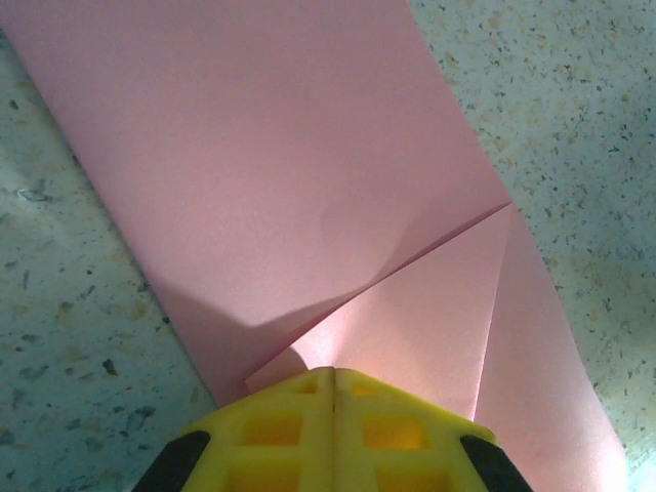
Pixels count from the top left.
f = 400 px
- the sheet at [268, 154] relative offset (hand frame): left by 0.016 meters, up by 0.049 meters, forward by 0.028 meters
